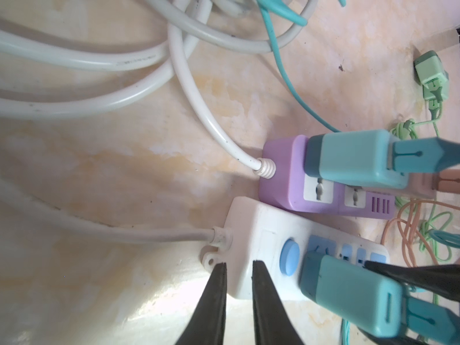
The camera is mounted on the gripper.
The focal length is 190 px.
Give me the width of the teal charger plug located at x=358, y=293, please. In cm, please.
2.7
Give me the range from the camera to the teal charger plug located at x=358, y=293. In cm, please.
9.9
